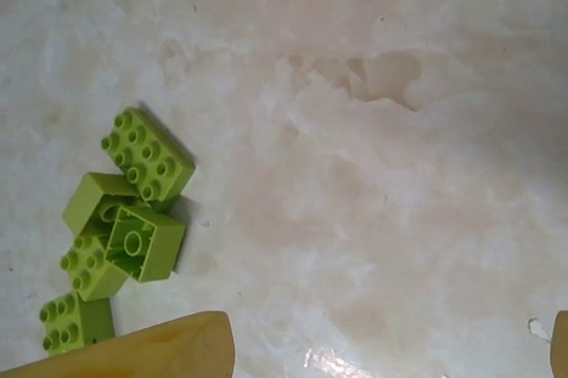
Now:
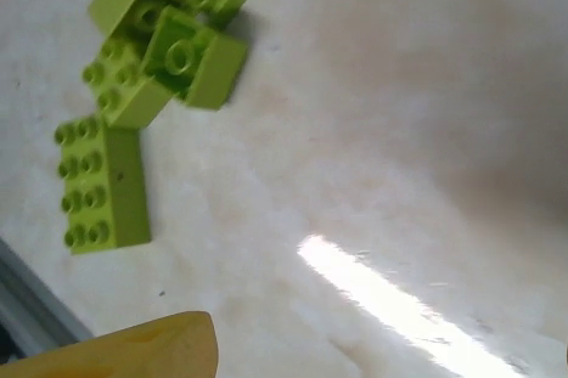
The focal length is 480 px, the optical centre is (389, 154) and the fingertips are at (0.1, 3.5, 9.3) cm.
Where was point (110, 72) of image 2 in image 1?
[82, 258]
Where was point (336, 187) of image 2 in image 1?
[259, 329]
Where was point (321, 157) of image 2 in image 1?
[247, 306]
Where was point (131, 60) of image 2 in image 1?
[98, 247]
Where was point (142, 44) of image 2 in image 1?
[106, 234]
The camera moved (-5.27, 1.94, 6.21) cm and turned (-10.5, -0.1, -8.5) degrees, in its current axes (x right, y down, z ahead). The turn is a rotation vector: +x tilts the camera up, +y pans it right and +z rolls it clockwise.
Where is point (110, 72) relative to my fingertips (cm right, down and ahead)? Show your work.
Same point in image 1: (82, 258)
Lens distortion: small
Without the rotation = (82, 258) rotated by (10.5, 0.1, 8.5) degrees = (82, 123)
Disparity in y = 123 − 72 = 51 px
Pixels from centre = 123 − 154 = -31 px
Depth = (focal length × move down − pixels from centre × move ahead) ÷ disparity = (480 × 1.94 − (-31) × 6.21) ÷ 51 = (931.2 − (-192.51)) ÷ 51 = 1123.71 ÷ 51 = 22.0 cm
Right of the camera ≈ -13.0 cm
Down from the camera ≈ -3.8 cm
Offset = (right, down, depth) − fingertips = (-13.0, -3.8, 22.0) − (0.1, 3.5, 9.3) = (-13.1, -7.3, 12.7) cm
Between the fingers? no
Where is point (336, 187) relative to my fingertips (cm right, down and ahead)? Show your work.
Same point in image 1: (259, 329)
Lens distortion: small
Without the rotation = (259, 329) rotated by (10.5, 0.1, 8.5) degrees = (249, 215)
Disparity in x = 249 − 336 = -87 px
Pixels from centre = 249 − 389 = -140 px
Depth = (focal length × move right − pixels from centre × move ahead) ÷ disparity = (480 × (-5.27) − (-140) × 6.21) ÷ (-87) = (-2529.6 − (-869.4)) ÷ (-87) = -1660.2 ÷ (-87) = 19.1 cm
Right of the camera = (x − centre x) × depth ÷ focal length = (336 − 389) × 19.1 ÷ 480 = -2.1 cm
Down from the camera = (y − centre y) × depth ÷ focal length = (187 − 154) × 19.1 ÷ 480 = 1.3 cm
Offset = (right, down, depth) − fingertips = (-2.1, 1.3, 19.1) − (0.1, 3.5, 9.3) = (-2.2, -2.2, 9.8) cm
Between the fingers? no
